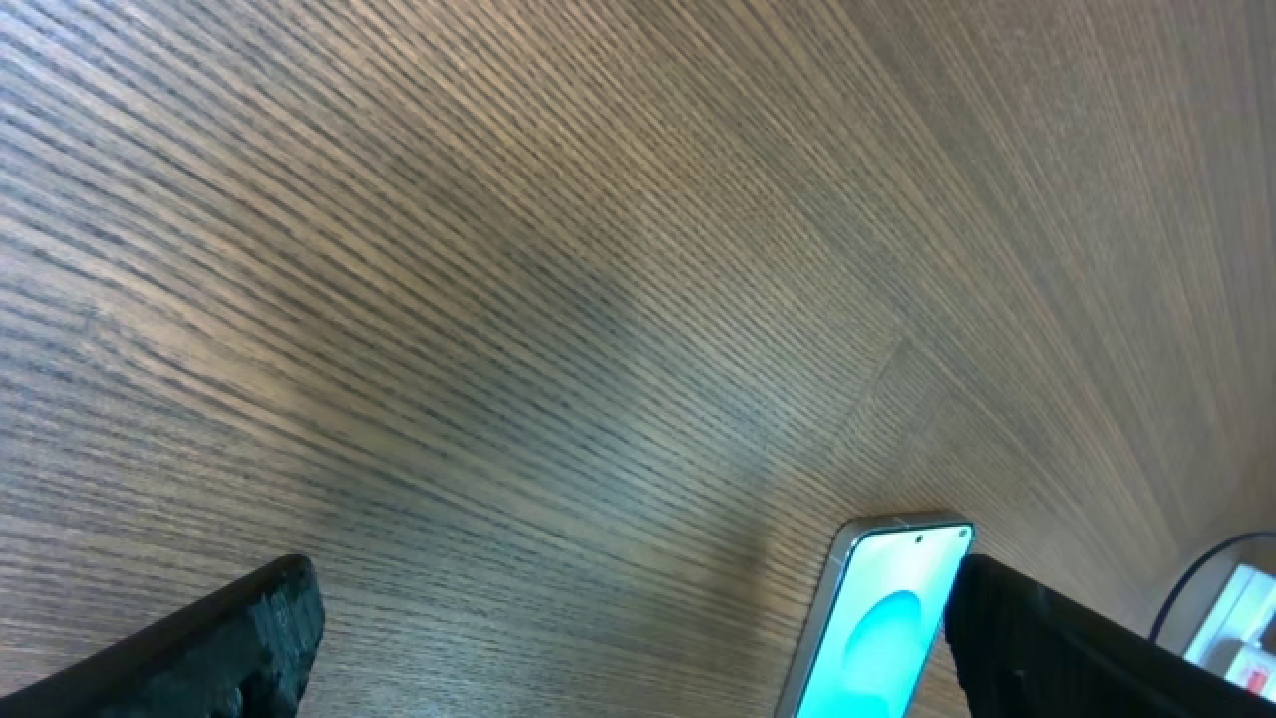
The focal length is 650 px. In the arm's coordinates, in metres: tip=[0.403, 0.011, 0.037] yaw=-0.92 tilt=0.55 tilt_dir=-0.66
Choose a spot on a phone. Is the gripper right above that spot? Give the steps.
Phone: at (870, 631)
Where the gripper would land: (510, 450)
Offset right in the picture: about 0.123 m
Offset up in the picture: about -0.096 m
Picture right, in the arm's axes = (cos(yaw), sin(yaw)) = (cos(-0.92), sin(-0.92)) = (0.606, -0.796)
Picture up, in the arm's axes = (-sin(yaw), cos(yaw)) = (0.796, 0.606)
Move = offset right * picture right + offset up * picture up = 0.123 * (0.606, -0.796) + (-0.096) * (0.796, 0.606) = (-0.002, -0.156) m
Target = tip + move = (0.403, 0.011) + (-0.002, -0.156) = (0.401, -0.145) m
Length of the move = sqrt((-0.002)^2 + (-0.156)^2) = 0.156 m
Lined up (within 0.02 m)? 0.156 >= 0.02, so no
